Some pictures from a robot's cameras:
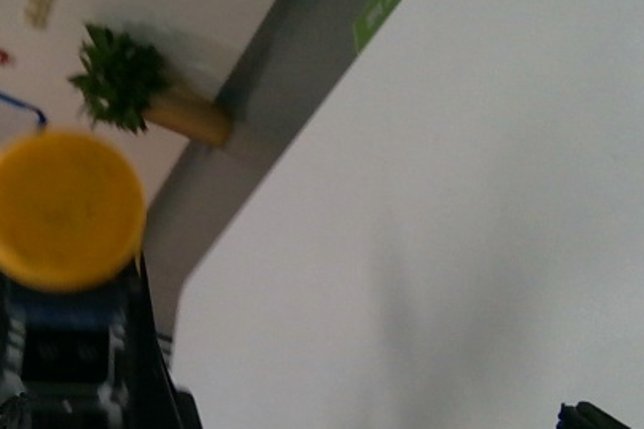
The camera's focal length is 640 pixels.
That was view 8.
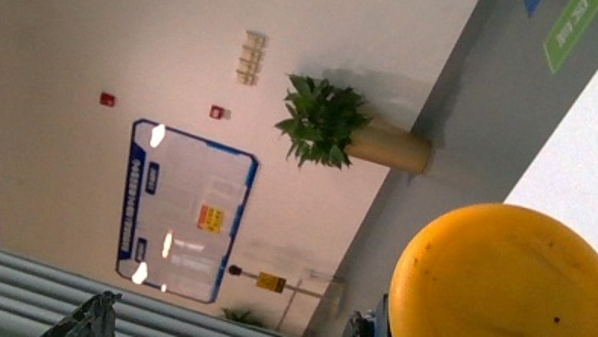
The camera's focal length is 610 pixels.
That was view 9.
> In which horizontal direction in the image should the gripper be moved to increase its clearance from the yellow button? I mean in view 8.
Right
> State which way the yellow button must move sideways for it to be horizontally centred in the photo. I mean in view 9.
Left
